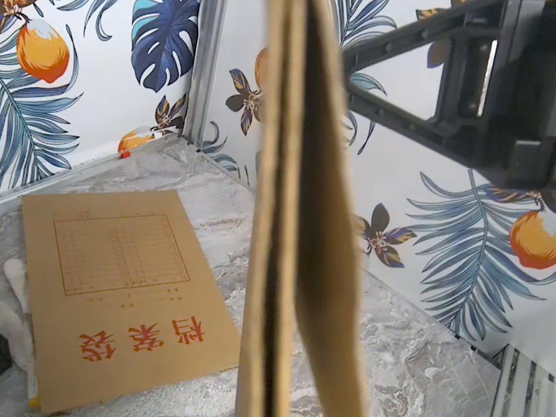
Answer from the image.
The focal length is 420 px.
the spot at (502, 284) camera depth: 681 mm
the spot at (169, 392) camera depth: 461 mm
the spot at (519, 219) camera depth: 638 mm
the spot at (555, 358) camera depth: 670 mm
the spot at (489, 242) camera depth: 671 mm
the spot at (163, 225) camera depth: 651 mm
